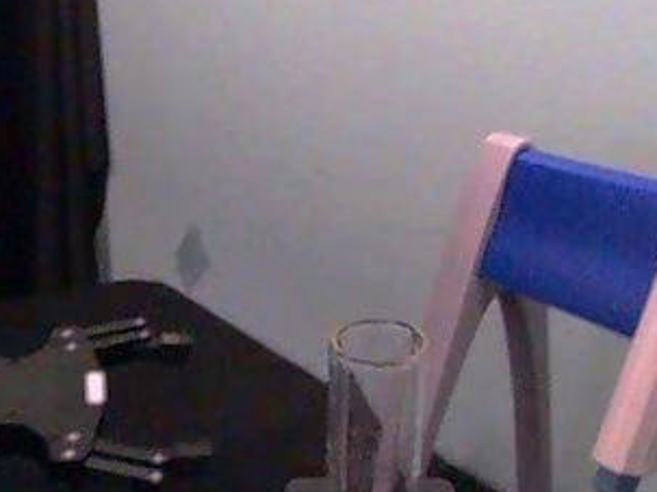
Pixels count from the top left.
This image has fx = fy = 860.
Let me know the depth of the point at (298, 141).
0.745 meters.
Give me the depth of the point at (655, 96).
0.472 meters.
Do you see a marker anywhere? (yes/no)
No.
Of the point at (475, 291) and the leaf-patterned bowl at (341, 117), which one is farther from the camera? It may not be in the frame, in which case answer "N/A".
N/A
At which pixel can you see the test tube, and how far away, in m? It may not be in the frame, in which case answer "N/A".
(374, 441), 0.137 meters
